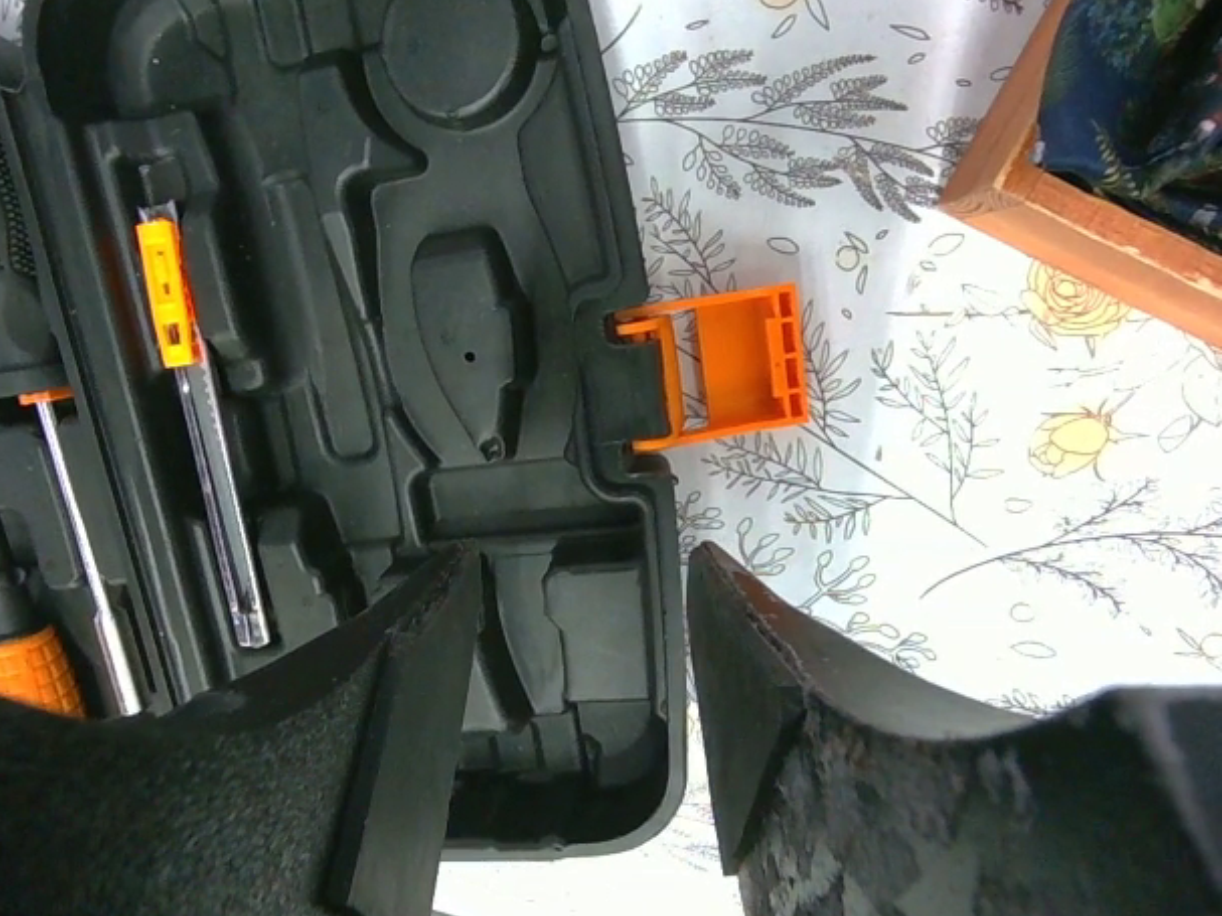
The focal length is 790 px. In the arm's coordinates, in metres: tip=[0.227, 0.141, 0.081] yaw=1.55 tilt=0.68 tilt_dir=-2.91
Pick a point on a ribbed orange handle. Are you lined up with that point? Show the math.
Ribbed orange handle: pixel (29, 671)
Going straight down, the gripper lands at: (617, 500)
Error right in the image ≈ -0.187 m
Error up in the image ≈ -0.067 m
Image right, in the arm's axes = (cos(yaw), sin(yaw)) = (cos(1.55), sin(1.55)) = (0.021, 1.000)
Image up, in the arm's axes = (-sin(yaw), cos(yaw)) = (-1.000, 0.021)
Move = error right · image right + error up · image up = -0.187 · (0.021, 1.000) + (-0.067) · (-1.000, 0.021) = (0.063, -0.188) m
New position = tip + move = (0.227, 0.141) + (0.063, -0.188) = (0.290, -0.047) m
Length of the move = √(0.063² + (-0.188)²) = 0.198 m
Lined up (within 0.02 m)? 0.198 ≥ 0.02, so no
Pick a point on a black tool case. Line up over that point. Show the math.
Black tool case: pixel (379, 143)
Going straight down, the gripper lands at: (617, 500)
Error right in the image ≈ -0.063 m
Error up in the image ≈ 0.086 m
Image right, in the arm's axes = (cos(yaw), sin(yaw)) = (cos(1.55), sin(1.55)) = (0.021, 1.000)
Image up, in the arm's axes = (-sin(yaw), cos(yaw)) = (-1.000, 0.021)
Move = error right · image right + error up · image up = -0.063 · (0.021, 1.000) + 0.086 · (-1.000, 0.021) = (-0.087, -0.061) m
New position = tip + move = (0.227, 0.141) + (-0.087, -0.061) = (0.140, 0.080) m
Length of the move = √((-0.087)² + (-0.061)²) = 0.106 m
Lined up before moving (within 0.02 m)? 0.106 ≥ 0.02, so no
